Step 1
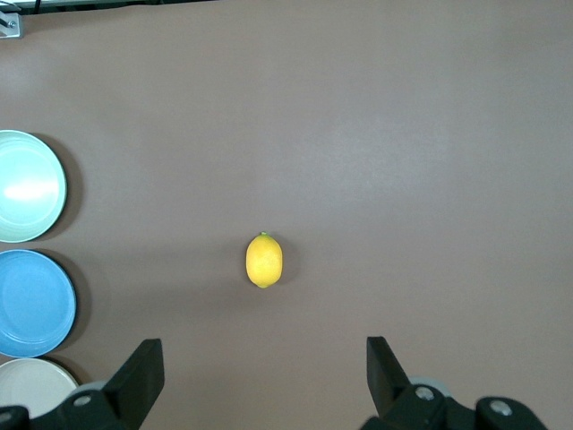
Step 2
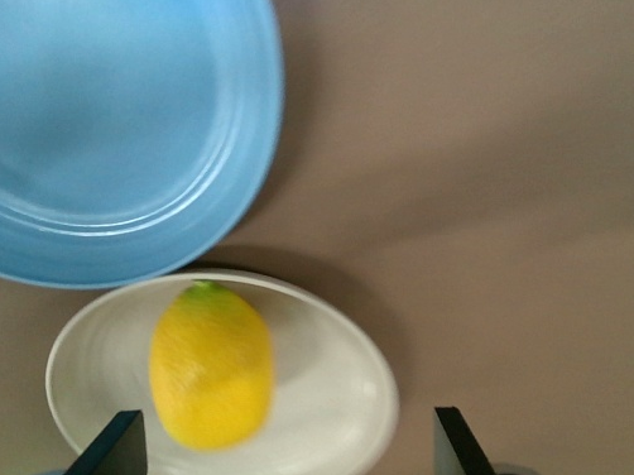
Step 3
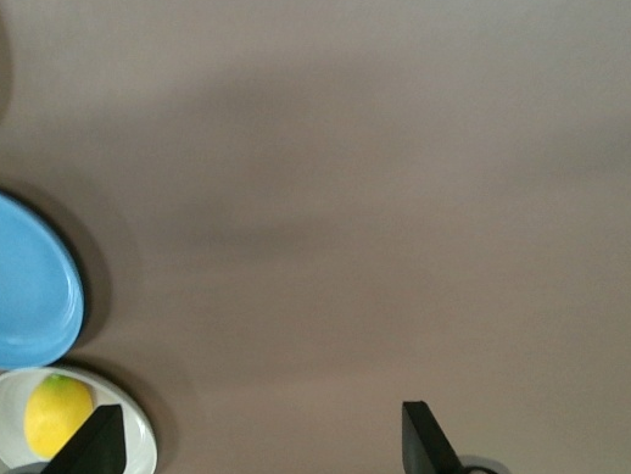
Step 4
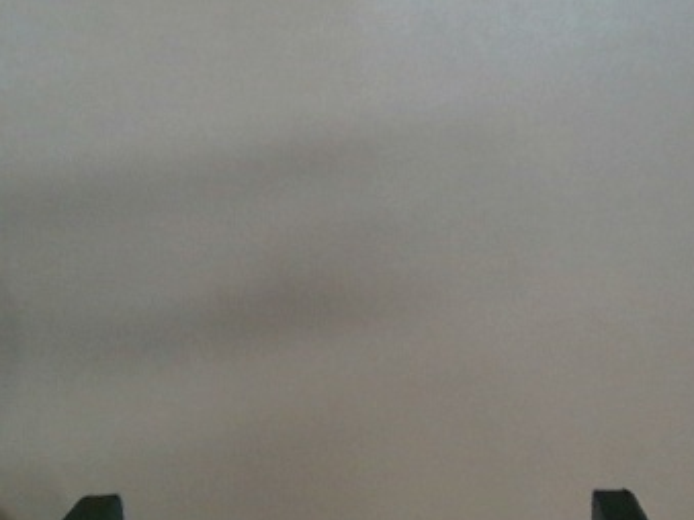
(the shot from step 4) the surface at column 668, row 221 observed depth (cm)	53
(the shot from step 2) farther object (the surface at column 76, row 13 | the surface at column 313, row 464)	surface at column 313, row 464
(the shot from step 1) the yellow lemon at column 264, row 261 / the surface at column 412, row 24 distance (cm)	47
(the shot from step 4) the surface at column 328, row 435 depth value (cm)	60
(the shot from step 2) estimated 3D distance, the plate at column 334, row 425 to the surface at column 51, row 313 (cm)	18
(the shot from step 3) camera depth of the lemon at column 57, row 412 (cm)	45
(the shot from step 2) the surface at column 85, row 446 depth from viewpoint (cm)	30
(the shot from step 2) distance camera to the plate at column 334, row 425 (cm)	31
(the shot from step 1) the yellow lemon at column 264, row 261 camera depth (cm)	56
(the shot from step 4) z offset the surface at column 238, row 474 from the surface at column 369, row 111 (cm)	9
